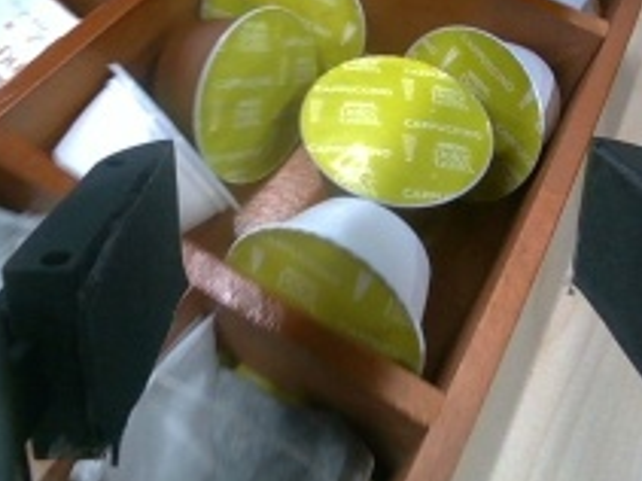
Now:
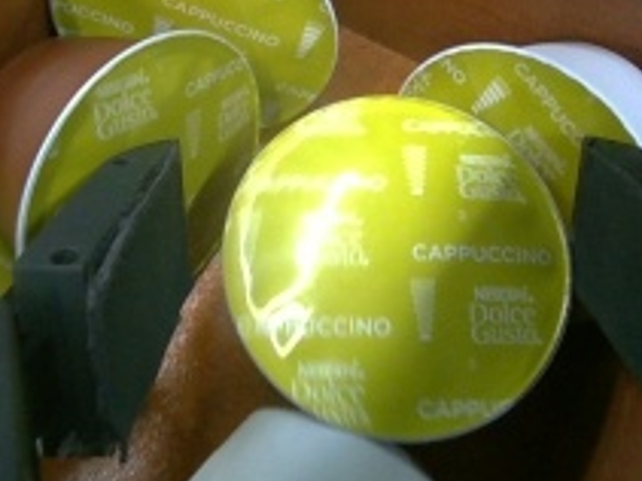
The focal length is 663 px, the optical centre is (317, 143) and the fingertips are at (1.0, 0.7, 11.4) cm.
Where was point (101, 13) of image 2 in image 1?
[230, 12]
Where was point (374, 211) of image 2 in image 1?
[383, 103]
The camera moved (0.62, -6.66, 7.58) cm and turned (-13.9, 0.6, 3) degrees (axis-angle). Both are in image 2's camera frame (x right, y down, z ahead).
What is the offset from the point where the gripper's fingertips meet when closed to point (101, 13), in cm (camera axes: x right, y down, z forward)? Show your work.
Match in image 1: (230, 12)
Lens distortion: small
With the camera's turn undone = (230, 12) rotated by (13.9, -0.6, -3) degrees = (204, -162)
Parallax in y = -162 − 13 = -175 px
Pixels from centre = -162 − 143 = -305 px
Depth = (focal length × move down − pixels from centre × move ahead) ÷ parallax = (663 × (-6.66) − (-305) × 7.58) ÷ (-175) = (-4415.58 − (-2311.9)) ÷ (-175) = -2103.68 ÷ (-175) = 12.0 cm
Right of the camera = (x − centre x) × depth ÷ focal length = (101 − 317) × 12.0 ÷ 663 = -3.9 cm
Down from the camera = (y − centre y) × depth ÷ focal length = (13 − 143) × 12.0 ÷ 663 = -2.4 cm
From the fingertips = (right, down, depth) − fingertips = (-3.9, -2.4, 12.0) − (1.0, 0.7, 11.4) = (-4.9, -3.1, 0.6) cm
Between the fingers? no
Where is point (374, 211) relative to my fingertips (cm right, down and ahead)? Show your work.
Match in image 1: (383, 103)
Lens distortion: small
With the camera's turn undone = (383, 103) rotated by (13.9, -0.6, -3) degrees = (372, -67)
Parallax in y = -67 − 211 = -278 px
Pixels from centre = -67 − 143 = -210 px
Depth = (focal length × move down − pixels from centre × move ahead) ÷ parallax = (663 × (-6.66) − (-210) × 7.58) ÷ (-278) = (-4415.58 − (-1591.8)) ÷ (-278) = -2823.78 ÷ (-278) = 10.2 cm
Right of the camera = (x − centre x) × depth ÷ focal length = (374 − 317) × 10.2 ÷ 663 = 0.9 cm
Down from the camera = (y − centre y) × depth ÷ focal length = (211 − 143) × 10.2 ÷ 663 = 1.0 cm
From the fingertips = (right, down, depth) − fingertips = (0.9, 1.0, 10.2) − (1.0, 0.7, 11.4) = (-0.1, 0.3, -1.2) cm
Between the fingers? yes
